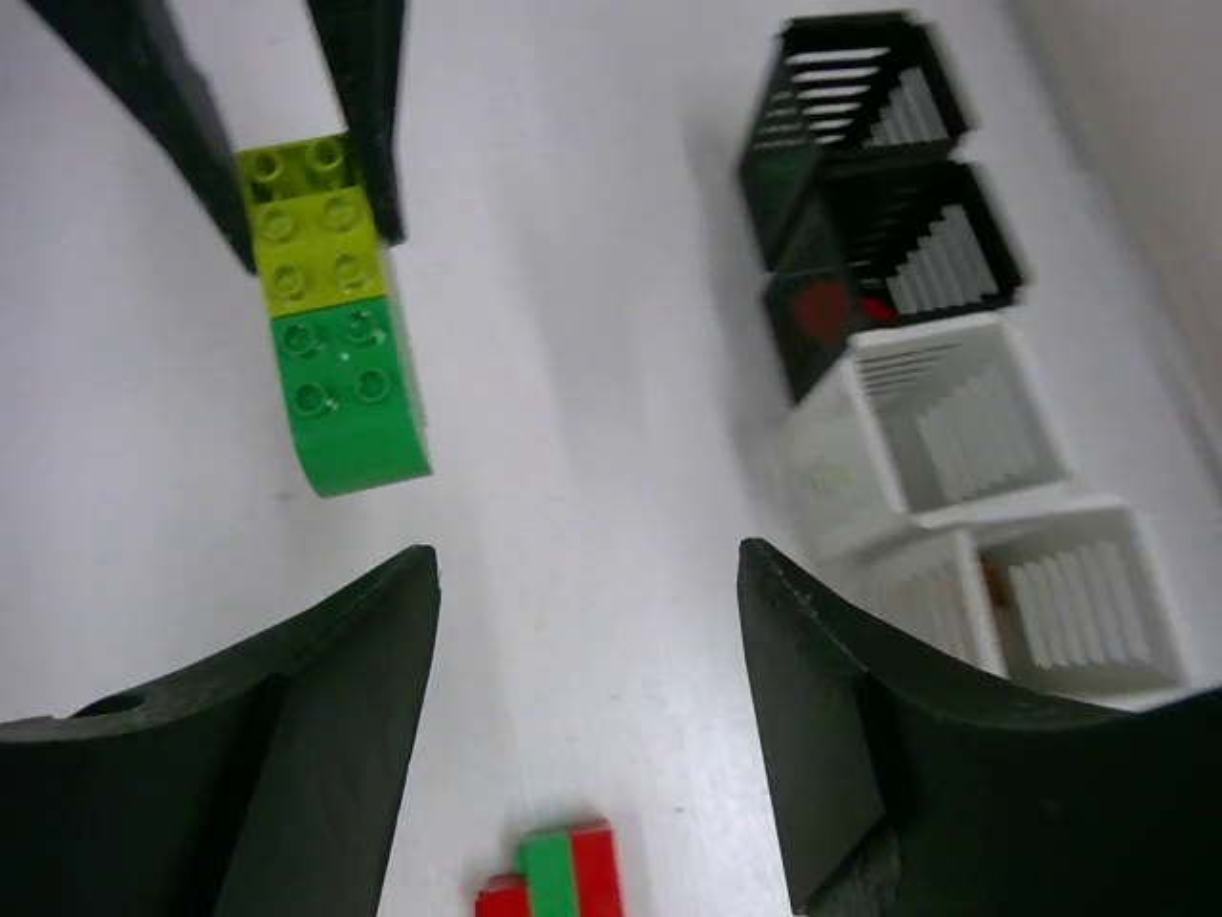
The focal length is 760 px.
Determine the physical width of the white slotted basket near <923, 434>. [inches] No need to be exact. 3 in
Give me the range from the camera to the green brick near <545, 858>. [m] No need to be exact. 0.32 m
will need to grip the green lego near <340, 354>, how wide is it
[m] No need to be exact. 0.03 m
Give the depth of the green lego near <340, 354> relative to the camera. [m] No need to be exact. 0.20 m
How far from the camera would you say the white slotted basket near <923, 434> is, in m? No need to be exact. 0.41 m
